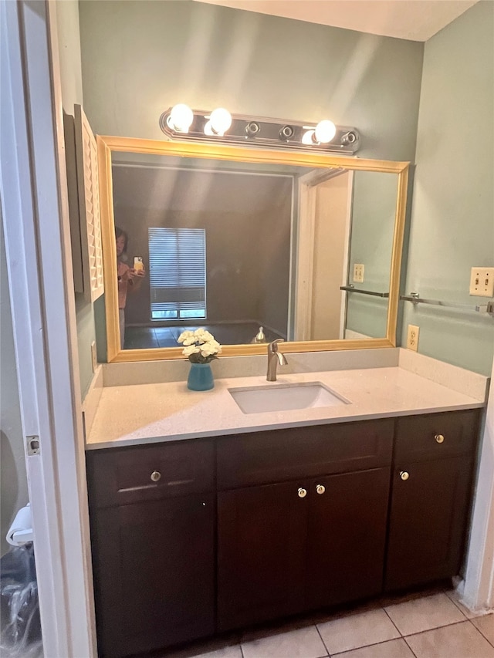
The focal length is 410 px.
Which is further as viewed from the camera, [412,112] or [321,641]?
[412,112]

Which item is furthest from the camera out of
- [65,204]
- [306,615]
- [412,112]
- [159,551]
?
[412,112]

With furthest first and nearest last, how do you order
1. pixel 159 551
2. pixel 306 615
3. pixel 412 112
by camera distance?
1. pixel 412 112
2. pixel 306 615
3. pixel 159 551

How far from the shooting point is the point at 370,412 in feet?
4.74

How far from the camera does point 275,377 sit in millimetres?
1783

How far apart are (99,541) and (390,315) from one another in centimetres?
157

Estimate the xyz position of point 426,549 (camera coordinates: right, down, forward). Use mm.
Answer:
(725, 892, 1643)

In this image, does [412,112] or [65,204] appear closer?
[65,204]

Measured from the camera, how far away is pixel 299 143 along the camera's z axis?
1766mm

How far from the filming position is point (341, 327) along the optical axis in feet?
6.51

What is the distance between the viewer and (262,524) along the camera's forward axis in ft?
4.59

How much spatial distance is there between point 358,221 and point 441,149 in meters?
0.45

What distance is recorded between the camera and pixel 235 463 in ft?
4.38

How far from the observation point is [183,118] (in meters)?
1.56

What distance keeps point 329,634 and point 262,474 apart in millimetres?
720

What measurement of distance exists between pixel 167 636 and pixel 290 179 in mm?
1817

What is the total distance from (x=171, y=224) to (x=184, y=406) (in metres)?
0.75

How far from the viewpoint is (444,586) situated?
1751 mm

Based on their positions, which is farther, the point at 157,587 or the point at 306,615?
the point at 306,615

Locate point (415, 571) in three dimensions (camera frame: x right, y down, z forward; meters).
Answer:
(0.68, 0.99, 1.65)

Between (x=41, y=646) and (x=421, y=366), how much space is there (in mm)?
1809

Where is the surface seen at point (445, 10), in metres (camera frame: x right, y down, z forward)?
(0.78, -1.25, 1.60)

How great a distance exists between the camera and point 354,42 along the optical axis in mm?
1767
